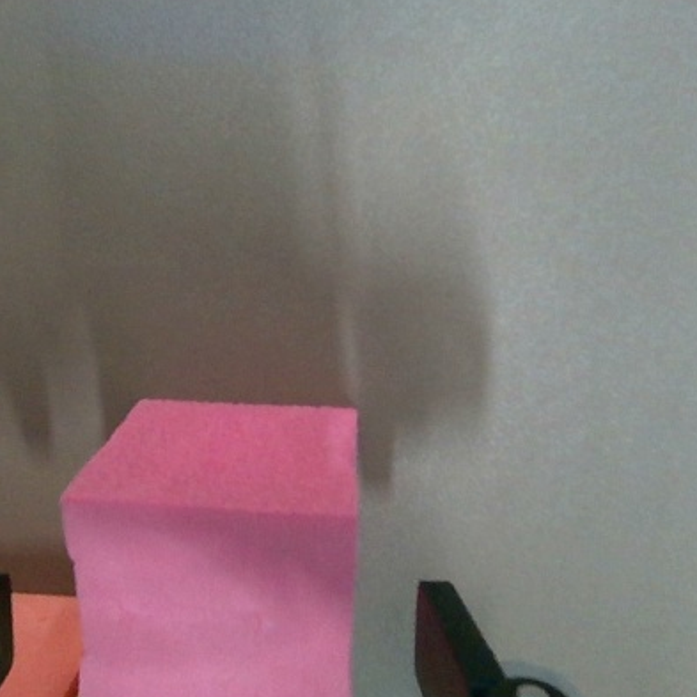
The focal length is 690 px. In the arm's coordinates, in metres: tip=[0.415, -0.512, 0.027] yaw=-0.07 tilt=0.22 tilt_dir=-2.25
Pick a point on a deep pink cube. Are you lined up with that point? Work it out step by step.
Deep pink cube: at (215, 586)
Spot straight below the gripper: (216, 616)
Gap right in the picture ~ 0.005 m
Gap up in the picture ~ 0.024 m
Picture right, in the arm's axes = (cos(yaw), sin(yaw)) = (cos(-0.07), sin(-0.07)) = (0.998, -0.070)
Picture up, in the arm's axes = (-sin(yaw), cos(yaw)) = (0.070, 0.998)
Move = gap right * picture right + gap up * picture up = 0.005 * (0.998, -0.070) + 0.024 * (0.070, 0.998) = (0.007, 0.024) m
New position = tip + move = (0.415, -0.512) + (0.007, 0.024) = (0.422, -0.488) m
Distance to move = sqrt(0.007**2 + 0.024**2) = 0.025 m
Lined up (within 0.02 m)? 0.025 >= 0.02, so no
